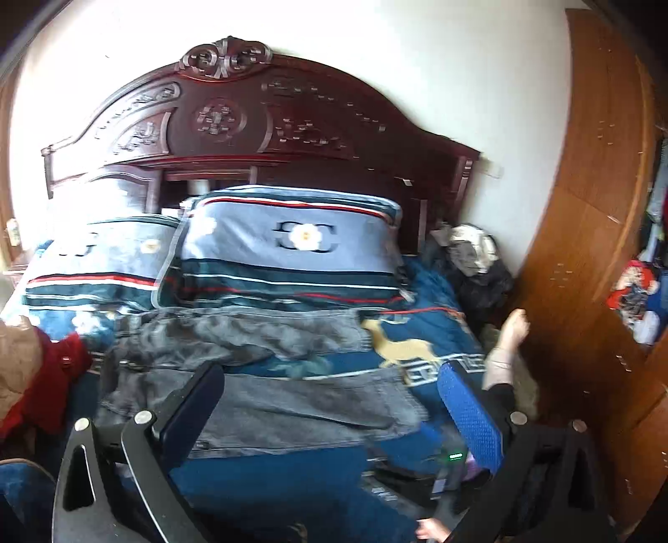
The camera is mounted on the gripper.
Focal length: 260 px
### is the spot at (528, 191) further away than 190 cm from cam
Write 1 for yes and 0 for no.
0

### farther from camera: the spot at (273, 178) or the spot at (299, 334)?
The spot at (273, 178)

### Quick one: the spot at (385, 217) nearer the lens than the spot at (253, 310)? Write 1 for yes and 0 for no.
0

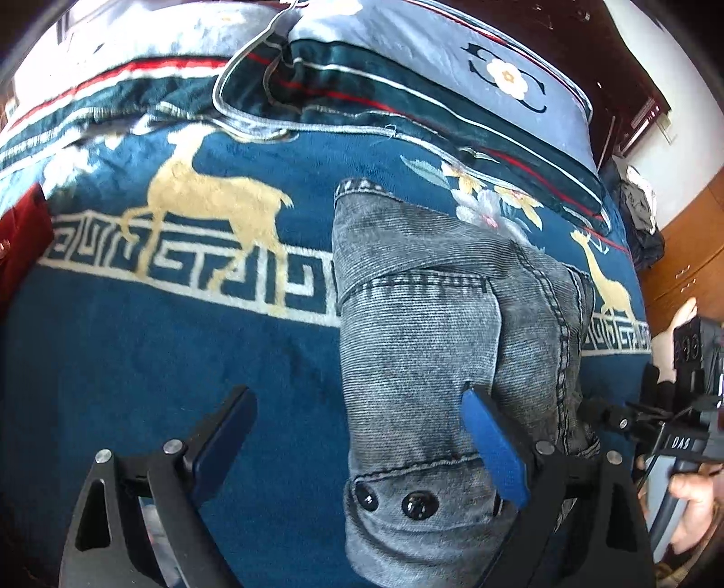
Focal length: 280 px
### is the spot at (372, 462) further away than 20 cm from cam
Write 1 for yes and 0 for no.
0

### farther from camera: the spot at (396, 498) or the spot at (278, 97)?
The spot at (278, 97)

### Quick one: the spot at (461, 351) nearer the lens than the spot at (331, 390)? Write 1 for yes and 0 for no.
1

